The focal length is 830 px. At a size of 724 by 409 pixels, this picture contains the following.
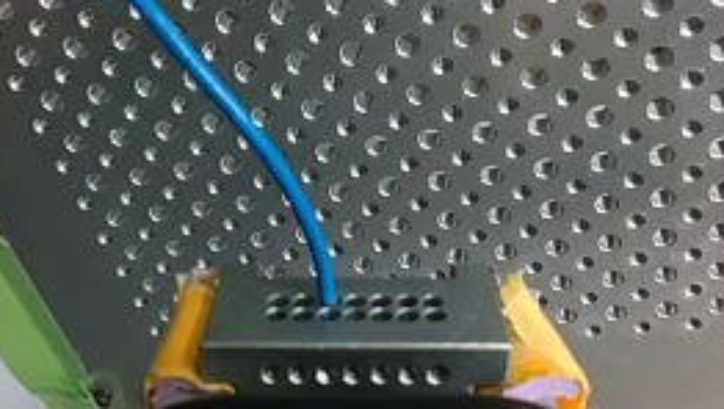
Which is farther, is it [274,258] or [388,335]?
[274,258]

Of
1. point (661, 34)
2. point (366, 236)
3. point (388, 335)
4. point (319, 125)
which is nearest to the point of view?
point (388, 335)

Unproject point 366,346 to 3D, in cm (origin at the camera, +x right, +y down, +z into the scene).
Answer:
(0.1, 1.8, 10.7)

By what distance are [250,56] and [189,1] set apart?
0.028m

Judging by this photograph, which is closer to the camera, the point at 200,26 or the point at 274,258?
the point at 200,26

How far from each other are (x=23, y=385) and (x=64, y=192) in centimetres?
15.7

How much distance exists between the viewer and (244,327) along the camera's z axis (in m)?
0.111

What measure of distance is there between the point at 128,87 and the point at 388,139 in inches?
3.93

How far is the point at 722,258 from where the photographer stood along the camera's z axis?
332mm

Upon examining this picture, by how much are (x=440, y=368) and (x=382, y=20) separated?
19.2 centimetres

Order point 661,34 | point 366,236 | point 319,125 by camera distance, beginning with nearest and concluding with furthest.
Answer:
point 661,34, point 319,125, point 366,236

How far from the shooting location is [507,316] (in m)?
0.121

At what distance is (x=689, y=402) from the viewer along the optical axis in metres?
0.389

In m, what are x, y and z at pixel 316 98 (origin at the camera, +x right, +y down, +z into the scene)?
(-0.017, -0.039, 0.305)

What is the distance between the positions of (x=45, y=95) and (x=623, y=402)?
0.947ft

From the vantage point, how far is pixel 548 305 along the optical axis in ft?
1.181

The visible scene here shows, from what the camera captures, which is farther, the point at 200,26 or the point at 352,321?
the point at 200,26

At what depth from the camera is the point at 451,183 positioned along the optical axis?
0.323 m

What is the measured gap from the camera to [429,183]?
32.5 centimetres

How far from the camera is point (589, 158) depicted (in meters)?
0.309

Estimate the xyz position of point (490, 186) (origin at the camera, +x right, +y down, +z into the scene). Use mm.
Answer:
(50, -7, 322)

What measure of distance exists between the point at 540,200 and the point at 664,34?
79 mm

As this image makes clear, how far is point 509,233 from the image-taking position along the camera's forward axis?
0.336 metres
